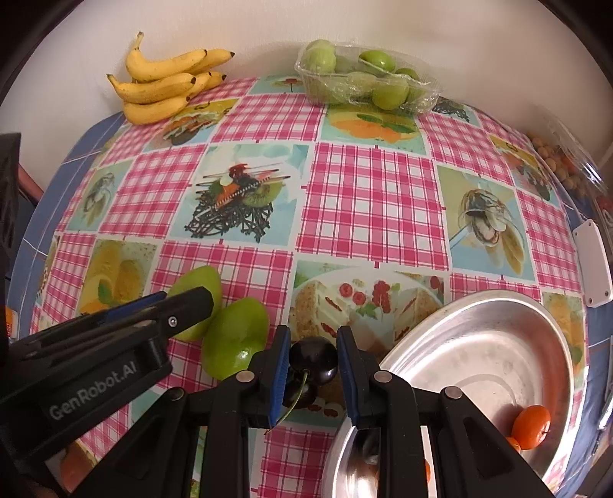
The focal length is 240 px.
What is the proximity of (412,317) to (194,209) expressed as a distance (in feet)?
0.679

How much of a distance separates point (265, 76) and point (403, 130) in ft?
0.858

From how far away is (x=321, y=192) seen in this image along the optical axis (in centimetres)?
19.5

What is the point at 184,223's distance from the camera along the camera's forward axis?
7.54 inches

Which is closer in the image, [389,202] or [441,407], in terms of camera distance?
[441,407]

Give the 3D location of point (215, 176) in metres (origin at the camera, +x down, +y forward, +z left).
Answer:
(-0.094, 0.209, 0.096)

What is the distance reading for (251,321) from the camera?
13.6 cm

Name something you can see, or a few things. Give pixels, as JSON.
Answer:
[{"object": "small orange fruit", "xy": [531, 427]}, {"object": "oval metal dish", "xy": [536, 307]}]

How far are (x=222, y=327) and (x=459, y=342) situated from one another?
0.163 m

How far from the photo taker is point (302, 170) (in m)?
0.205

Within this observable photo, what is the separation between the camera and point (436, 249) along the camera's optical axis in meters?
0.174

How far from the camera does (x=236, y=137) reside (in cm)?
22.8

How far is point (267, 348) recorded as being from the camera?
0.497ft

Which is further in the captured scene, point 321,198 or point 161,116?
point 161,116

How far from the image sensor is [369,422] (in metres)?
0.067

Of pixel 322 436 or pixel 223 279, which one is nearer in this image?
pixel 322 436

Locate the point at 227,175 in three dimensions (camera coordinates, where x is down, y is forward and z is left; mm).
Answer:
(-93, 208, 82)

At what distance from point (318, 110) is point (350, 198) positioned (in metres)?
0.149
